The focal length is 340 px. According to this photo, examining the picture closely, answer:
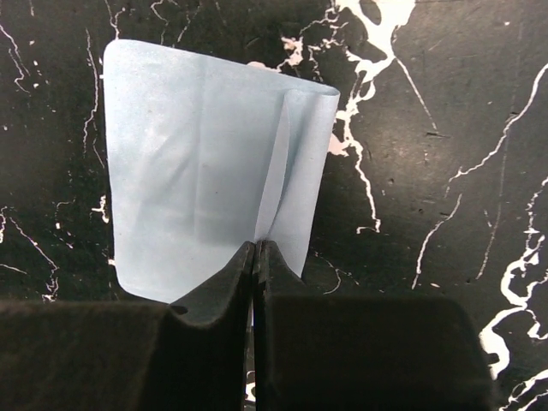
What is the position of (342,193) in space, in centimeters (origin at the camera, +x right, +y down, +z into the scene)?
(2.9, -0.7, 14.7)

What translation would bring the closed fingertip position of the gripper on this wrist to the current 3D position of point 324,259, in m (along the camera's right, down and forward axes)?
(0.033, 0.008, 0.016)

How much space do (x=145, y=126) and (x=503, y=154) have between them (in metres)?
0.14

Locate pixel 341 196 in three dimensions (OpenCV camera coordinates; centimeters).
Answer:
(2.9, -0.5, 14.8)

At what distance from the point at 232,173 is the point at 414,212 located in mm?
82

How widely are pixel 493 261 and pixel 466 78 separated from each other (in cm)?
8.6

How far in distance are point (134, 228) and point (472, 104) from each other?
6.26 inches

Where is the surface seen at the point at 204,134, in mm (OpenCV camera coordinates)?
(-30, -31, 141)

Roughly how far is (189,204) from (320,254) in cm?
6.7

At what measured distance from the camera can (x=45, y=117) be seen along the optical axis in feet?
0.48

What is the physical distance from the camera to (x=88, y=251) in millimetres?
183

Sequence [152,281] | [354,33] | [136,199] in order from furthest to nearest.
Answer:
[152,281], [136,199], [354,33]

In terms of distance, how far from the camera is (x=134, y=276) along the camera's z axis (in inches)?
7.38

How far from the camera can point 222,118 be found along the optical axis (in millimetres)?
137

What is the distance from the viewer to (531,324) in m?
0.17

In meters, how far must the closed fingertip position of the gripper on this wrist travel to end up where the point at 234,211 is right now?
0.02

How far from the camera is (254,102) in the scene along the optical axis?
0.434ft

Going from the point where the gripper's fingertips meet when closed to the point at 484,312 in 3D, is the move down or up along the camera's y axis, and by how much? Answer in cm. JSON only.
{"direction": "down", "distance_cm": 3.6}

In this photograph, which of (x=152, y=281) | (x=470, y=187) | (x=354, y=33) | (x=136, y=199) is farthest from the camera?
(x=152, y=281)

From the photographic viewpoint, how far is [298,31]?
0.389 feet

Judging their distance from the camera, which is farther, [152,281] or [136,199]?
[152,281]

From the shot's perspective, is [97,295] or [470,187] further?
[97,295]

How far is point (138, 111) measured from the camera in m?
0.14

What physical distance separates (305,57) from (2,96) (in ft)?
0.43

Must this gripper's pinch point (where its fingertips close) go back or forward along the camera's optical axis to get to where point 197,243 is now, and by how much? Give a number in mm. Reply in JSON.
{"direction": "forward", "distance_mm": 21}

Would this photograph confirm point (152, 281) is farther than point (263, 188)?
Yes

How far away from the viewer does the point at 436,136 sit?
5.12 inches
